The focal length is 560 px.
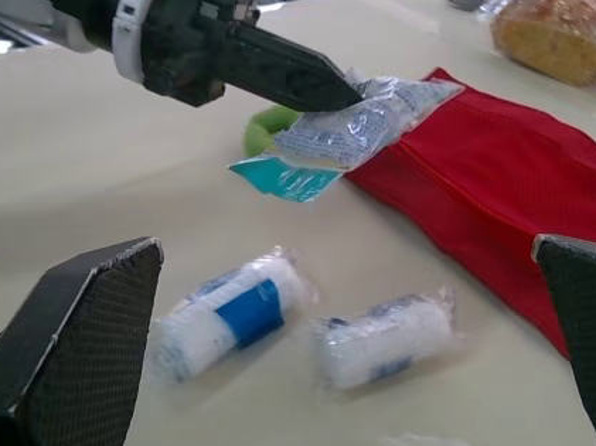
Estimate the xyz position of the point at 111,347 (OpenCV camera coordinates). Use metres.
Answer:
(-0.026, 0.017, 0.077)

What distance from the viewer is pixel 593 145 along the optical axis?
1.396 ft

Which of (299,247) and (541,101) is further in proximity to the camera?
(541,101)

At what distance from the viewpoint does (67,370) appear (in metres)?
0.064

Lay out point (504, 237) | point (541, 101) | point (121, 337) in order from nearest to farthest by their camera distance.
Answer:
point (121, 337) < point (504, 237) < point (541, 101)

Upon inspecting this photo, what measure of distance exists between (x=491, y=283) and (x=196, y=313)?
0.171 m

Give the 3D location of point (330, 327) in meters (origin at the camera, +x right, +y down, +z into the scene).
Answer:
(0.017, 0.053, 0.282)

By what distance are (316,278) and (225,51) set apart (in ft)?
0.463

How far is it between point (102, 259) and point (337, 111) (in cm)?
22.1

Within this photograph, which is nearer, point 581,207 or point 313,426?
point 313,426

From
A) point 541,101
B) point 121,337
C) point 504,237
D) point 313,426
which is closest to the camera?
point 121,337

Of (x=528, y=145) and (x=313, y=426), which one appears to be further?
(x=528, y=145)

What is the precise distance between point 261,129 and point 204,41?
0.157 meters

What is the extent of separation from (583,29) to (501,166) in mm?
212

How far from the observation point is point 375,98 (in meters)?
0.275

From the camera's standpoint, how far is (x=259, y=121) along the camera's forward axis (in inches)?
17.50

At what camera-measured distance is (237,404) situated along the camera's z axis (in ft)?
0.870

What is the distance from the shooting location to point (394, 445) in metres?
0.247

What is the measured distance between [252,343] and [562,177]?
0.840ft

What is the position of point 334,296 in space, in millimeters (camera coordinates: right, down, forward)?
(21, 43, 323)

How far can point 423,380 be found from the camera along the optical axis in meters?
0.276

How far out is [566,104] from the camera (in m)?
0.512

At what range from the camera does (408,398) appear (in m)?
0.267
